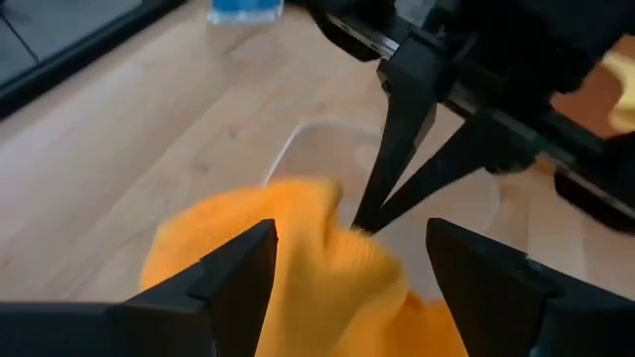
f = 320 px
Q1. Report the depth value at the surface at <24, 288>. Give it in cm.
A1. Depth: 22.1 centimeters.

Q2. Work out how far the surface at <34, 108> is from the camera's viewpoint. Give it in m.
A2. Its depth is about 0.325 meters.

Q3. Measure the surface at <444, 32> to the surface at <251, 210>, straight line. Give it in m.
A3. Best guess: 0.114 meters.

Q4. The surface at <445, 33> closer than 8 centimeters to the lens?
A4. No

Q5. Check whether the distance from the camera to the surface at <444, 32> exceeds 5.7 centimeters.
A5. Yes

